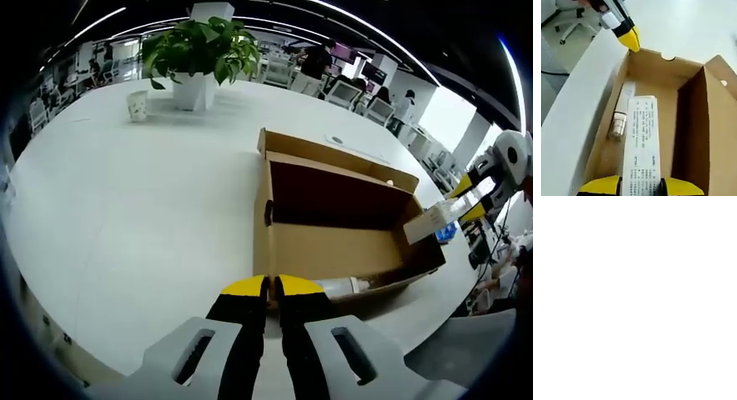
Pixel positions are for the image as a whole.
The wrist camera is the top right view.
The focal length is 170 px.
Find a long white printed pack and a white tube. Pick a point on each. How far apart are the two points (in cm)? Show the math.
Long white printed pack: pixel (642, 153), depth ~ 11.3 cm
White tube: pixel (620, 110), depth ~ 29.5 cm
Difference in the image plane ~ 4.1 cm
Depth difference = 29.5 - 11.3 = 18.2 cm
Straight-line distance = sqrt(difference in the image plane**2 + depth difference**2) = sqrt(4.1**2 + 18.2**2) = 18.7 cm
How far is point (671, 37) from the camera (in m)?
0.523
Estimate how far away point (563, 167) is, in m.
0.248
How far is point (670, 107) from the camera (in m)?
0.352
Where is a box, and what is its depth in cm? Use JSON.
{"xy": [690, 125], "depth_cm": 30.1}
